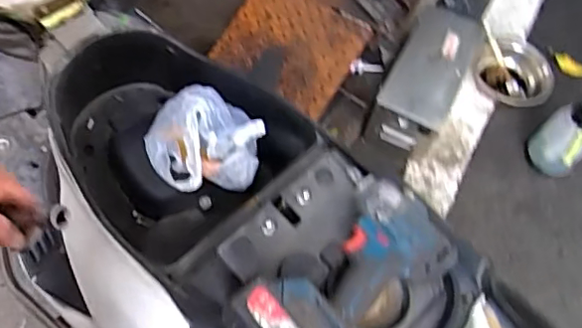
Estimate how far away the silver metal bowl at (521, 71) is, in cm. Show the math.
Edge pixels: (474, 77), (554, 77)
Physical size ≈ 25.6 cm
Apparent size = 554 - 474 = 80 px
Focal length ≈ 560 px
Distance = focal length · physical size / apparent size = 560 · 25.6 / 80 = 179.2 cm
